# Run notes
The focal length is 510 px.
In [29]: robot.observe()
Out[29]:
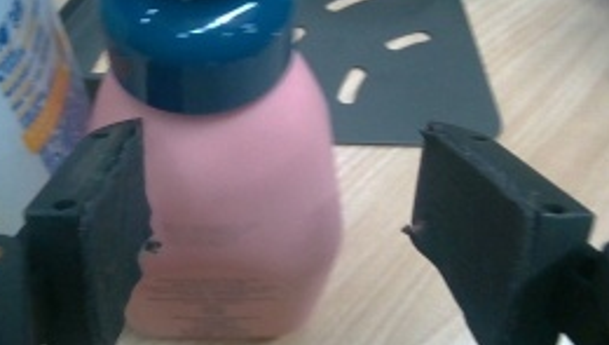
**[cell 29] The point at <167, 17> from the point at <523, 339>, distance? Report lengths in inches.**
It comes to 3.0 inches.

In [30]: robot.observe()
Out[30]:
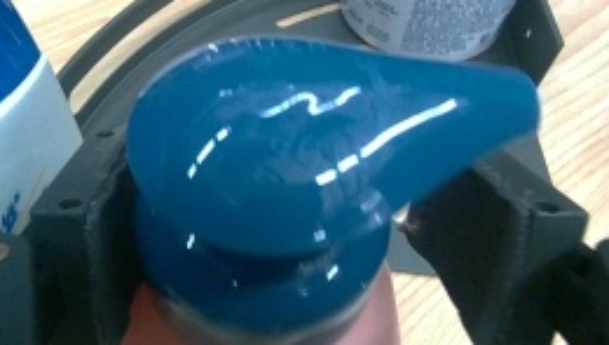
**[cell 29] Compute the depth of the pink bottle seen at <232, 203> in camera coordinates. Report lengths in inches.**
Looks like 4.3 inches.

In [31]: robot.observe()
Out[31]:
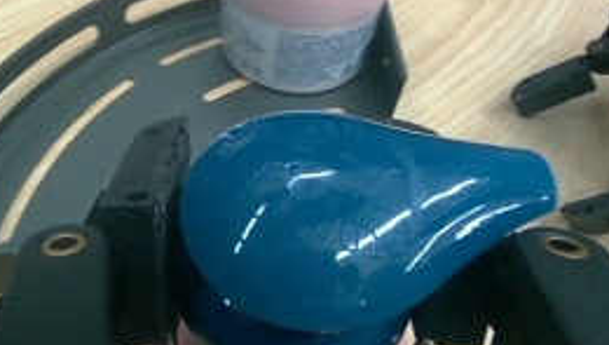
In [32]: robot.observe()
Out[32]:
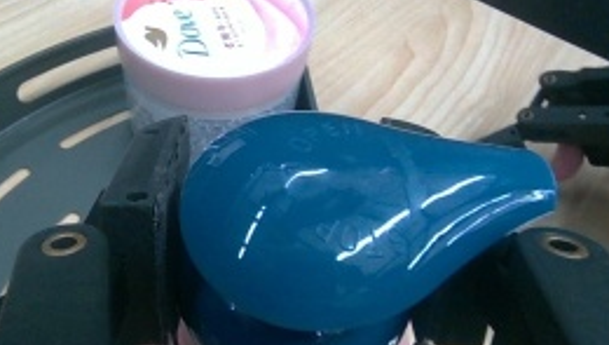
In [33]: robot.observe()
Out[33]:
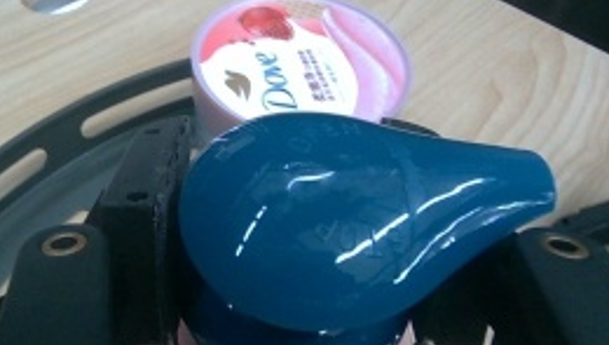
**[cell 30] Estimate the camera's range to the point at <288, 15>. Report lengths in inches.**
Its depth is about 11.8 inches.

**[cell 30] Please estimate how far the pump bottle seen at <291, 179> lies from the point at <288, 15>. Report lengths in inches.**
That's roughly 10.4 inches.

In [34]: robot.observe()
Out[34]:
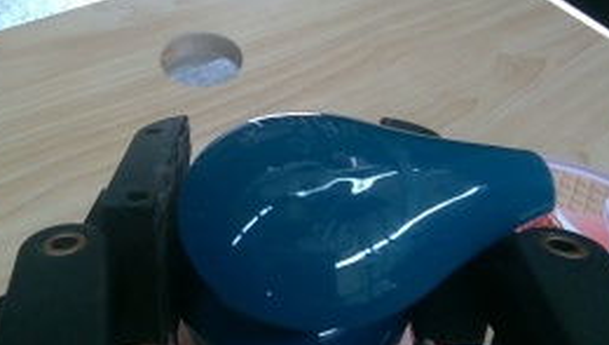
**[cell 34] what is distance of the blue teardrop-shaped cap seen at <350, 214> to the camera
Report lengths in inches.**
Roughly 3.0 inches from the viewpoint.

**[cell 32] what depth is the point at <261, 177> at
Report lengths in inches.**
Roughly 3.1 inches from the viewpoint.

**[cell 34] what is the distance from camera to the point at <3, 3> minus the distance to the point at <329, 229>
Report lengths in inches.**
Depth difference is 45.4 inches.

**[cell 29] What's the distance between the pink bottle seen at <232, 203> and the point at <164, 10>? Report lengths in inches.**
They're about 1.7 inches apart.

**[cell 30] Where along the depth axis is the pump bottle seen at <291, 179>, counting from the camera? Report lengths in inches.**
Close to 2.1 inches.

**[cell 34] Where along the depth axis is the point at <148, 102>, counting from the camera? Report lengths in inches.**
It's about 10.8 inches away.

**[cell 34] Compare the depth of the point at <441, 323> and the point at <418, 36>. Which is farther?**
It's the point at <418, 36>.

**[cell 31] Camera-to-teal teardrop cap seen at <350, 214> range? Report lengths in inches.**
Close to 3.0 inches.

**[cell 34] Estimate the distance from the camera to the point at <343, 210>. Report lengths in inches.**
It's 3.0 inches away.

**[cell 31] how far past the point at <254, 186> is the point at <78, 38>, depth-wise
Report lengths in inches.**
Looks like 8.2 inches.

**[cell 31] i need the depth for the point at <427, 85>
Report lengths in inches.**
It's 12.6 inches away.

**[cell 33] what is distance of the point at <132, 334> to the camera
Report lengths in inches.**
Its depth is about 3.0 inches.

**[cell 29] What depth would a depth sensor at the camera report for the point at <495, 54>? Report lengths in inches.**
Looks like 10.7 inches.

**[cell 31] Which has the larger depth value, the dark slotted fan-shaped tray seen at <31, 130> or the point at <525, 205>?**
The dark slotted fan-shaped tray seen at <31, 130> sits farther back.

